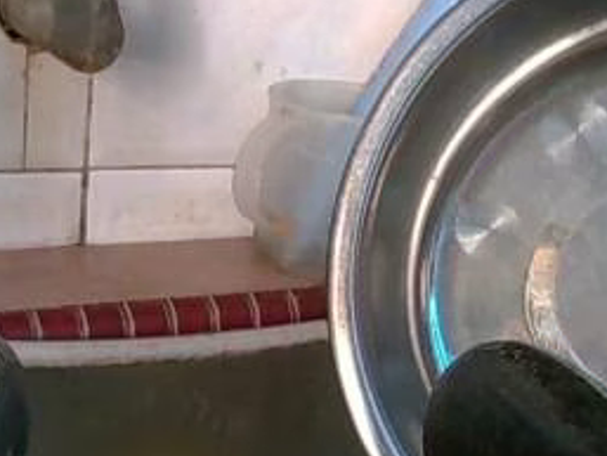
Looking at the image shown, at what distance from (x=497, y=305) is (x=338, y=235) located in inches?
1.57

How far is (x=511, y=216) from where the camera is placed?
0.220 meters

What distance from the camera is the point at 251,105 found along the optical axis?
0.464 metres

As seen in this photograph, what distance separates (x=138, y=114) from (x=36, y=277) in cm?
8.9

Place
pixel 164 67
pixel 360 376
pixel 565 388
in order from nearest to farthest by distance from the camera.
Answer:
1. pixel 565 388
2. pixel 360 376
3. pixel 164 67

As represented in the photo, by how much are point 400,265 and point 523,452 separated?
12.9 cm

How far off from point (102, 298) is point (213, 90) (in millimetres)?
116

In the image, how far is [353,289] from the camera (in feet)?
0.671

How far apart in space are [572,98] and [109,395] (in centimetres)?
22.5

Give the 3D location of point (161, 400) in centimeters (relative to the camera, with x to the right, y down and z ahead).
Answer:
(-5.9, 7.1, 38.6)

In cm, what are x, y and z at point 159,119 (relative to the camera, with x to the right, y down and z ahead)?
(-6.8, -5.0, 44.3)

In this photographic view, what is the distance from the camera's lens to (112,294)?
405 millimetres

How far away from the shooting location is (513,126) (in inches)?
8.70

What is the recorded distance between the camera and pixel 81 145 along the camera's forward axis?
0.428 meters

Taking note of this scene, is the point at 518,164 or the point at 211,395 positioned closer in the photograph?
the point at 518,164

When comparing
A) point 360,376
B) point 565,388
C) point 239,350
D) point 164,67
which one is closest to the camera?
point 565,388

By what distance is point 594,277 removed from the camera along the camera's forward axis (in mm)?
217

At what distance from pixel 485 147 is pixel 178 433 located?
22.6 centimetres

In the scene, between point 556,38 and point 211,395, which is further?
point 211,395

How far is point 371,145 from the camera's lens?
20.8 centimetres

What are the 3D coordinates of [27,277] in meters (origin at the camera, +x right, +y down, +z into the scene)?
(-0.121, 0.021, 0.403)

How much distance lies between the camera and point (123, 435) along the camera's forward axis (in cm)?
38.5
